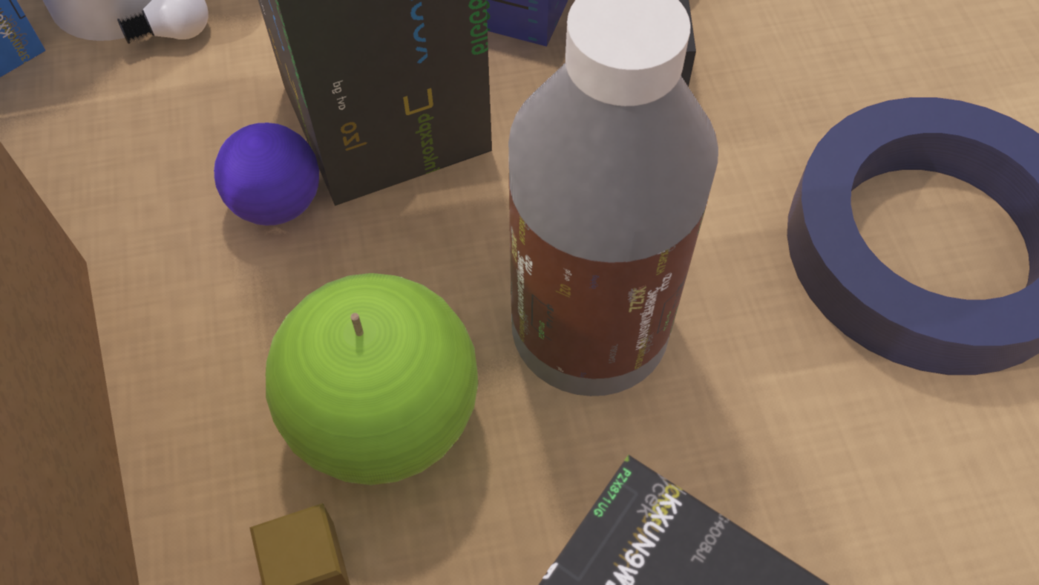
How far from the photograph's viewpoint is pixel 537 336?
339 mm

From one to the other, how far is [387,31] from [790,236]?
174 millimetres

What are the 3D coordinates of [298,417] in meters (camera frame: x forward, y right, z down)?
(0.303, -0.067, 0.038)

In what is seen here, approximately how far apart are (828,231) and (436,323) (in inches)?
6.12

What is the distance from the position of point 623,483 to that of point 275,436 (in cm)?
20.7

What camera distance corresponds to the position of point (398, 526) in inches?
13.32

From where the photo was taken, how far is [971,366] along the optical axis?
14.17 inches

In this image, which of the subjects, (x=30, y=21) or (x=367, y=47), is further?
(x=30, y=21)

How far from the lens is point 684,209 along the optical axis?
0.272 metres

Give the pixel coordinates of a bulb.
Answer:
(167, 20)

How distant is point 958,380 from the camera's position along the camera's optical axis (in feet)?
1.199

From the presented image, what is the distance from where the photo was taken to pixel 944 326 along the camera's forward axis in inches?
13.76

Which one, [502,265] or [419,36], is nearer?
[419,36]

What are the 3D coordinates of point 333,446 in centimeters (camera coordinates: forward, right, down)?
(30.2, -5.6, 4.7)

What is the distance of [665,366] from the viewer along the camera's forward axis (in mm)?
368

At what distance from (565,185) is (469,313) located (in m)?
0.123

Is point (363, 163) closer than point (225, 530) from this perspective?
No

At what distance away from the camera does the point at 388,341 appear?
0.302 m
